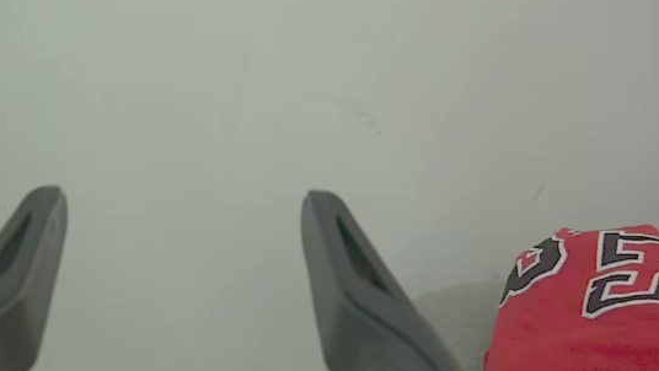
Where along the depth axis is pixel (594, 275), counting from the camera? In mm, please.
It's 339 mm away.

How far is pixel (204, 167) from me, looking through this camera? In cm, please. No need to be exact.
Pixel (204, 167) sits about 59 cm away.

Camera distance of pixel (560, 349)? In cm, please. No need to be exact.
Close to 31 cm.

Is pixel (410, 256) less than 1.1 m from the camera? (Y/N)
Y

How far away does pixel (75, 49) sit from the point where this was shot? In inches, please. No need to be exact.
It's roughly 21 in from the lens.

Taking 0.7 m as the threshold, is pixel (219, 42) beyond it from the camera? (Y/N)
N

